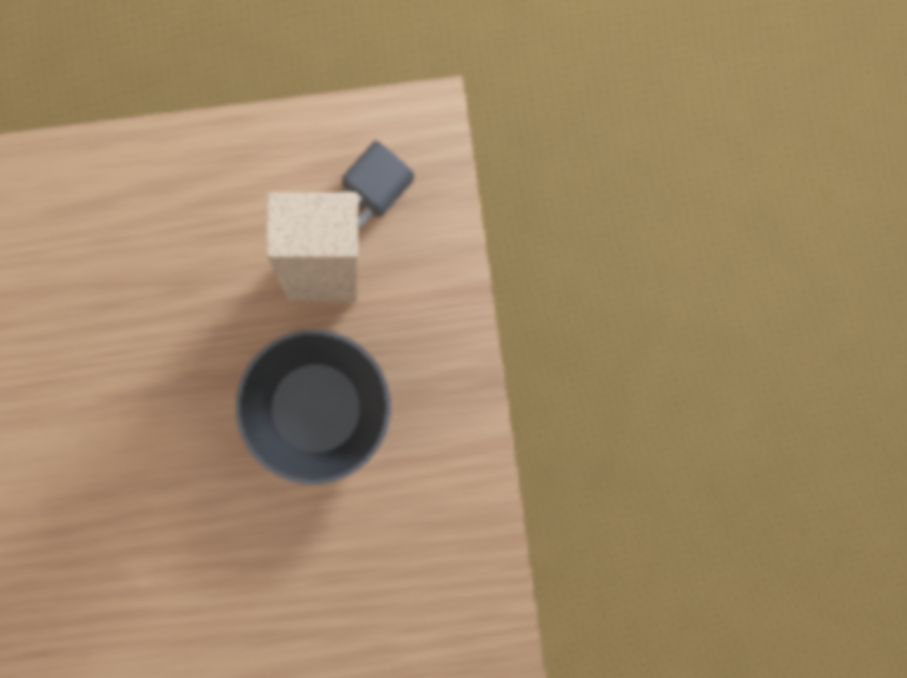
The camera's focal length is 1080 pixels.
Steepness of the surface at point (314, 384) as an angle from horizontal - 0°
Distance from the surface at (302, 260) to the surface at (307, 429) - 225 millimetres
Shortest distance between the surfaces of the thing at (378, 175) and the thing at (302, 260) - 20 millimetres
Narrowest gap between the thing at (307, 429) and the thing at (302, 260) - 29 millimetres
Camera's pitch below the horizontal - 83°
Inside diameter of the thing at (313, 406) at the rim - 110 millimetres
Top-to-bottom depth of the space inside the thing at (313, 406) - 56 millimetres
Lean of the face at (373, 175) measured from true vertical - 89°
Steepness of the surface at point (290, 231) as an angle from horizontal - 0°
